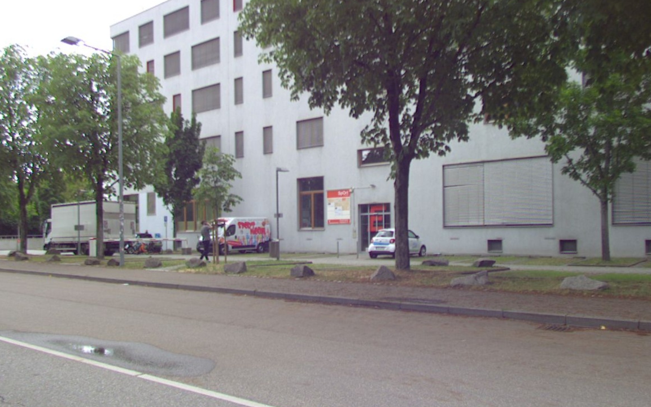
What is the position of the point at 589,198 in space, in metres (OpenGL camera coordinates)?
(12.44, 0.23, -27.31)

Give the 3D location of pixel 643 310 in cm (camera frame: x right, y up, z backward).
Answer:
(508, -166, -921)

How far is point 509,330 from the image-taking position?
8433mm

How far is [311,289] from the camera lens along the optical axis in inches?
530

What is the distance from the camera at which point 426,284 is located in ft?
44.3

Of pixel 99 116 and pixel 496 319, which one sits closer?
pixel 496 319

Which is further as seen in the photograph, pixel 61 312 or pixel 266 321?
pixel 61 312

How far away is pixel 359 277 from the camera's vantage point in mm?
15336

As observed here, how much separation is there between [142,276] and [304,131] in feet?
70.3

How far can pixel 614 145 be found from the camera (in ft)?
80.1

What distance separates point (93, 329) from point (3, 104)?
24.0 meters

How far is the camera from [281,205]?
128ft

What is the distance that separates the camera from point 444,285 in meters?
13.2

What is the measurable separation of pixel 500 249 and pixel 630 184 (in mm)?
6739

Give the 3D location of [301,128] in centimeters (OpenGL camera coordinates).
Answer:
(-167, 489, -3827)

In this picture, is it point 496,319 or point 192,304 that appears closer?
point 496,319

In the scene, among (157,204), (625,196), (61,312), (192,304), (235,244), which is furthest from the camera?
(157,204)

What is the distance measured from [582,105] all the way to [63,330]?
22.3 metres

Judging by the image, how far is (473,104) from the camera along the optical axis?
559 inches

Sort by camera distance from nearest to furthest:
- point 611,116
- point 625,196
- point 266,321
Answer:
1. point 266,321
2. point 611,116
3. point 625,196

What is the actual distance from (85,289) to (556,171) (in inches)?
882

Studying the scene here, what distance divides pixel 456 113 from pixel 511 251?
54.1ft

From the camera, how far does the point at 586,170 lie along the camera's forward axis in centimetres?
2314
